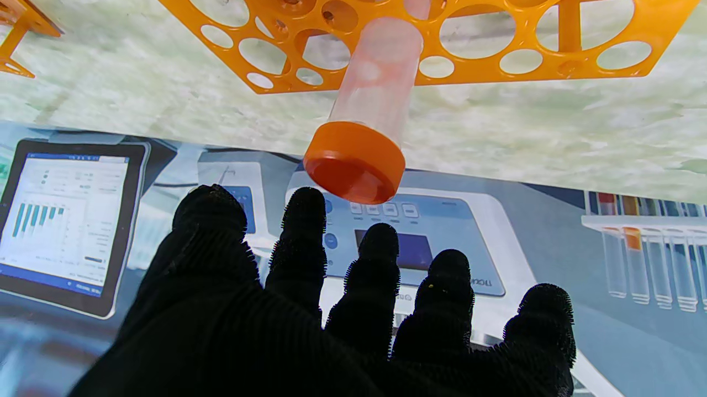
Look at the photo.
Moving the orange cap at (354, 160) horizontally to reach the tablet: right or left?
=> left
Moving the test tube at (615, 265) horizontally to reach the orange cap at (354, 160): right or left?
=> left
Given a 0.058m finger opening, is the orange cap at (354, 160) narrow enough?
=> Yep.
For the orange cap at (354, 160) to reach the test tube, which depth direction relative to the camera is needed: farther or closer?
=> farther
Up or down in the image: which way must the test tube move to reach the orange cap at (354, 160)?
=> up
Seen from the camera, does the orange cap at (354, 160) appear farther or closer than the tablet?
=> closer
